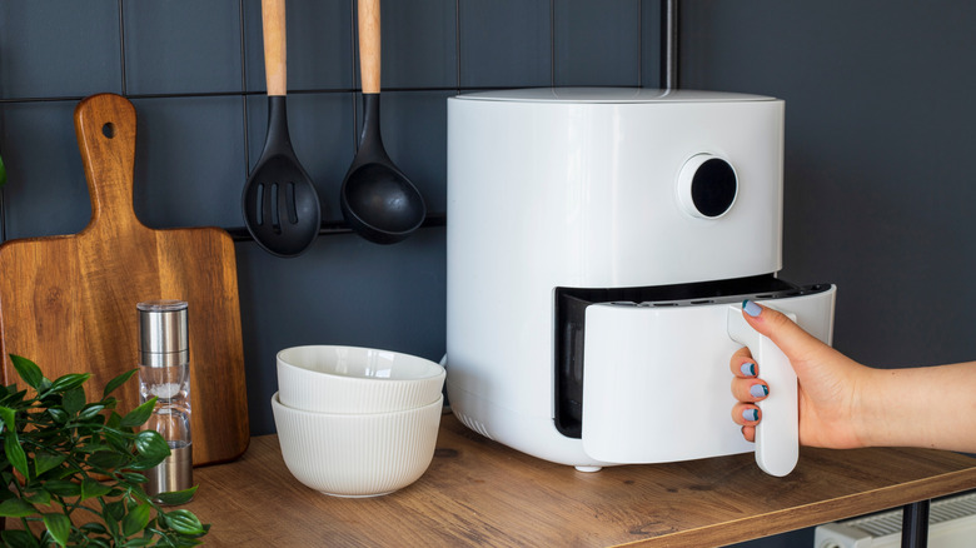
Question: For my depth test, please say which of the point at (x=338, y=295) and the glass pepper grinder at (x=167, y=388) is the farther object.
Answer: The point at (x=338, y=295)

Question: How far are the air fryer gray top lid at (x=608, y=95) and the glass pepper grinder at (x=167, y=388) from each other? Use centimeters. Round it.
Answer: Approx. 40 cm

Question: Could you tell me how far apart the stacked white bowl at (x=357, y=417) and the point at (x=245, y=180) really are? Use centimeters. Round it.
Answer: Approx. 27 cm

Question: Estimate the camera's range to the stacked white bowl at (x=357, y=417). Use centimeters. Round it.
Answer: Approx. 111 cm

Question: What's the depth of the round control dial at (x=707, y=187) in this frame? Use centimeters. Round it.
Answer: Approx. 114 cm

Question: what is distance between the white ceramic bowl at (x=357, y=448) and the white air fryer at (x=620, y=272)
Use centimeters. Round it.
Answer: Approx. 23 cm

